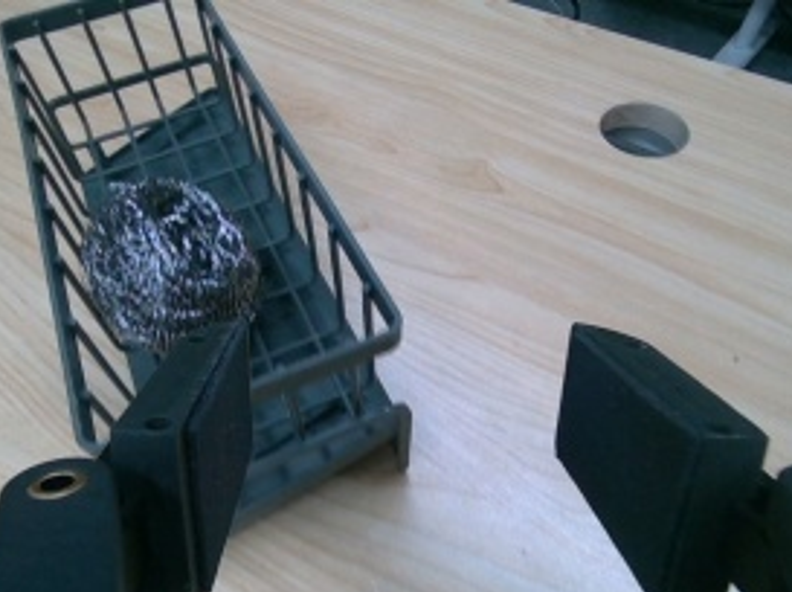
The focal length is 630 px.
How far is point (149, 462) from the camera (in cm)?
7.3
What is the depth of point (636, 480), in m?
0.085
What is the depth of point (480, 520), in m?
0.246
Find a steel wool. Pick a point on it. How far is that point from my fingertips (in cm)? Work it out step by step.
Where the fingertips would meet: at (405, 384), depth ≈ 11.2 cm
Steel wool: at (169, 268), depth ≈ 21.0 cm
Ahead = object depth - fingertip depth = 21.0 - 11.2 = 9.8 cm
Right of the fingertips ≈ -7.1 cm
Down from the fingertips ≈ -3.3 cm
Distance = sqrt(ahead^2 + right^2 + down^2) = sqrt(9.8^2 + (-7.1)^2 + (-3.3)^2) = 12.5 cm
